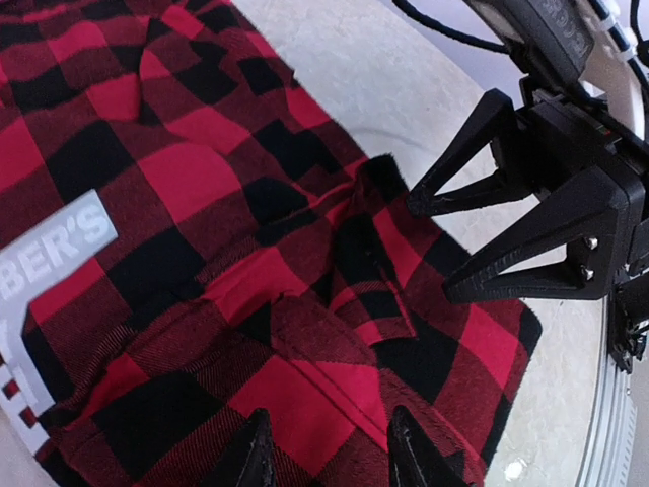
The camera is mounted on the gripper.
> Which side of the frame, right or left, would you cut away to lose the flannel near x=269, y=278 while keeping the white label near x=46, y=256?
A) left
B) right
B
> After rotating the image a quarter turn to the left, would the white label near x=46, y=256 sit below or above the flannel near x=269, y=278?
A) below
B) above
A
